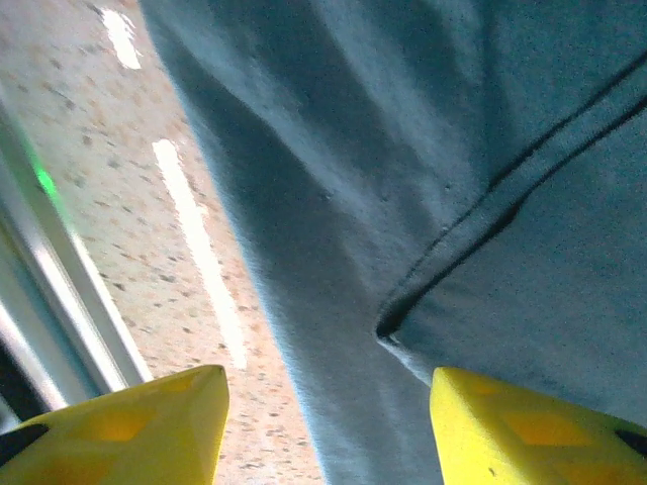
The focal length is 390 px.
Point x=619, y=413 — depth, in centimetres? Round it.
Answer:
16
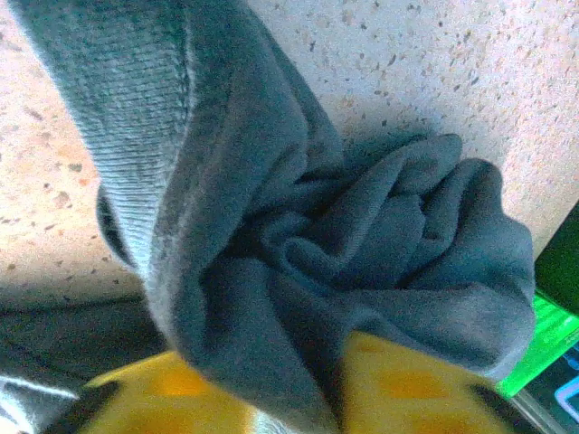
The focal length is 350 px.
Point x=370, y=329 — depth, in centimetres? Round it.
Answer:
9
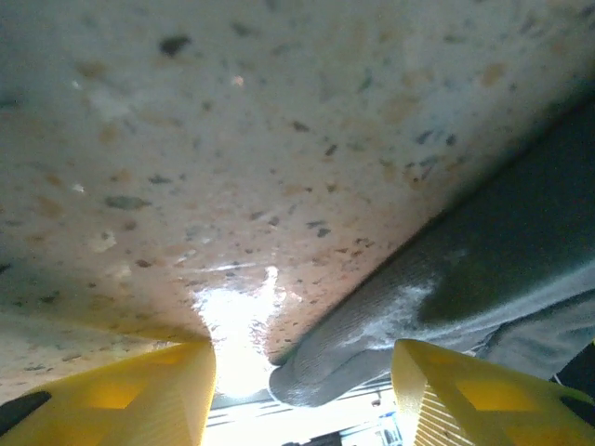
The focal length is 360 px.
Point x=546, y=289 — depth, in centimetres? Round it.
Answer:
6
